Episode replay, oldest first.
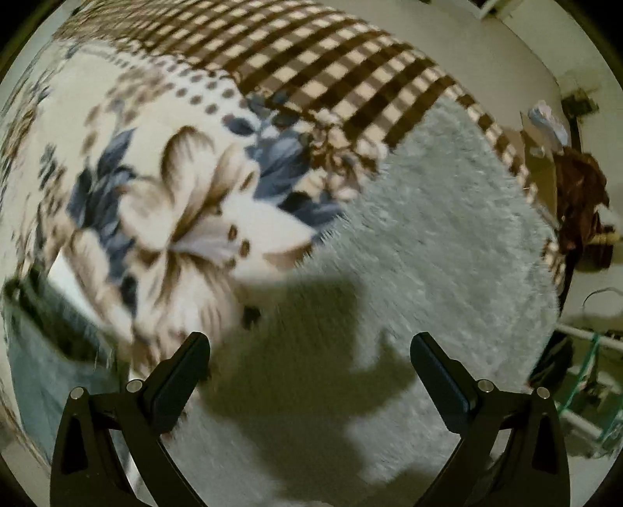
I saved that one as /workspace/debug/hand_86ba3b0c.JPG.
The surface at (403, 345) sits 18.4 centimetres from the camera.
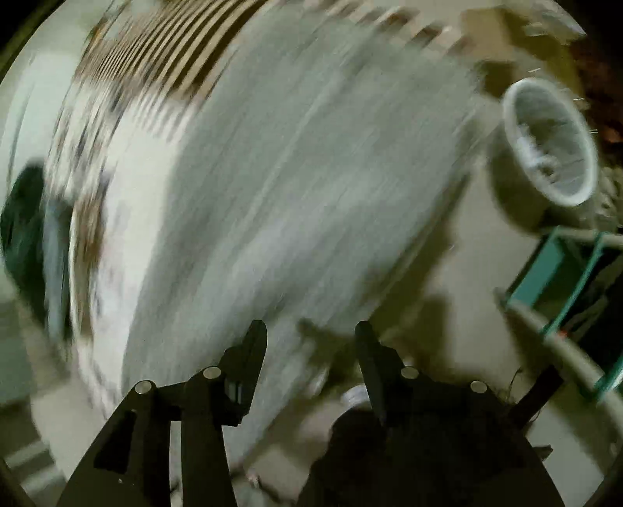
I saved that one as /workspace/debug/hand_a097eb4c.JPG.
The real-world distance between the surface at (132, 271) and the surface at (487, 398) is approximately 37.0 centimetres.
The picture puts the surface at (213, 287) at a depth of 23.7 centimetres.
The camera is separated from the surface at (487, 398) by 5.5 centimetres.
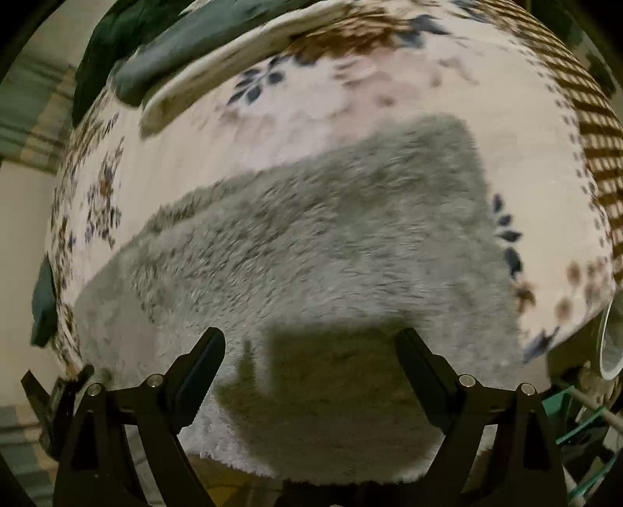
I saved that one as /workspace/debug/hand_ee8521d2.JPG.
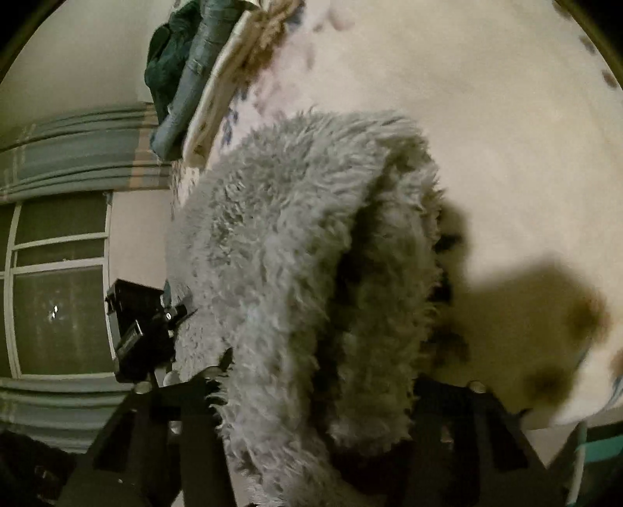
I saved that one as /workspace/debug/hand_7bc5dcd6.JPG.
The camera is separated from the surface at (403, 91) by 8.0 centimetres.
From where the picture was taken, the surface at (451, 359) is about 8.1 centimetres away.
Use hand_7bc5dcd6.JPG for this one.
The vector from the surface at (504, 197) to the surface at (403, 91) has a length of 6.2 centimetres.
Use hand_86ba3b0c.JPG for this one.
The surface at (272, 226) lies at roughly 17.6 centimetres from the camera.
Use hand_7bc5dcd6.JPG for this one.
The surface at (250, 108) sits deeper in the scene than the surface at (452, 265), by 12.3 centimetres.
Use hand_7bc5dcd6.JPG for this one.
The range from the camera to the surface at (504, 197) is 6.1 centimetres.
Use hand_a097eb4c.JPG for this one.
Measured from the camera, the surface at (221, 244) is 22.6 centimetres away.
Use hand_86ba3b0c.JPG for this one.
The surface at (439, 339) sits 18.8 centimetres from the camera.
